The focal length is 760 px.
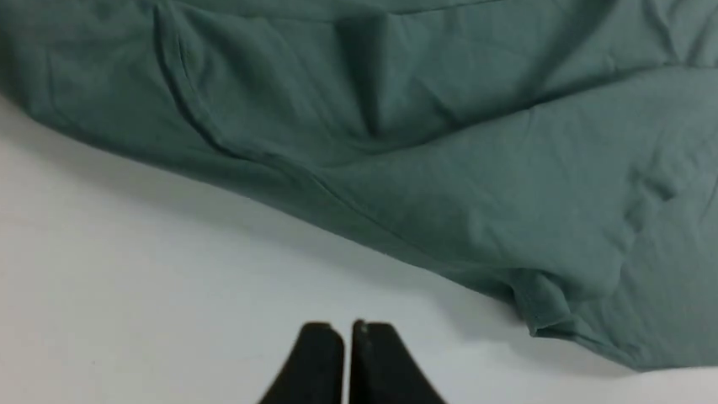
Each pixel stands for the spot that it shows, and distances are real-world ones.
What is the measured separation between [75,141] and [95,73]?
0.028m

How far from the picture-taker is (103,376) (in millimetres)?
272

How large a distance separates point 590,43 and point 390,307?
0.711 feet

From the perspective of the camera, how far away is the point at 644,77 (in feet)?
1.570

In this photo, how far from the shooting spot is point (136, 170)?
29.4cm

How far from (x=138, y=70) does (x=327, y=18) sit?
0.332ft

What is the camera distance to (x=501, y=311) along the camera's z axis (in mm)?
381

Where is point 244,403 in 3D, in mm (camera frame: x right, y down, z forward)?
(-45, 79, 298)

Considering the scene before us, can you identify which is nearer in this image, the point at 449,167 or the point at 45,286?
the point at 45,286

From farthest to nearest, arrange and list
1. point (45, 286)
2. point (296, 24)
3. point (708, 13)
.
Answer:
1. point (708, 13)
2. point (296, 24)
3. point (45, 286)

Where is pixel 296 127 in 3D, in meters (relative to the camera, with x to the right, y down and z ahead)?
(-0.028, -0.033, 0.336)

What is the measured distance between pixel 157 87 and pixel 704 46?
15.79 inches

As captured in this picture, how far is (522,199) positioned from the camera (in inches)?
15.12

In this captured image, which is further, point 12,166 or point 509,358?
point 509,358

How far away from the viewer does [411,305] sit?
1.154 feet

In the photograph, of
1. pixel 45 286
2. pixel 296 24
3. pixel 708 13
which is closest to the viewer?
pixel 45 286

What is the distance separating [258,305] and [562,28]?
254 mm

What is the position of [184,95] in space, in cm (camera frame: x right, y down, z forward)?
(-7.1, -4.4, 30.8)

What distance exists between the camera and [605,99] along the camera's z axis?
0.449 metres

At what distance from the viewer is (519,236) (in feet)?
1.218

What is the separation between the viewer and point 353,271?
339 mm

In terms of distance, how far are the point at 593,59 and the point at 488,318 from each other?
17.9 cm

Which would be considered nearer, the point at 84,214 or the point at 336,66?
the point at 84,214
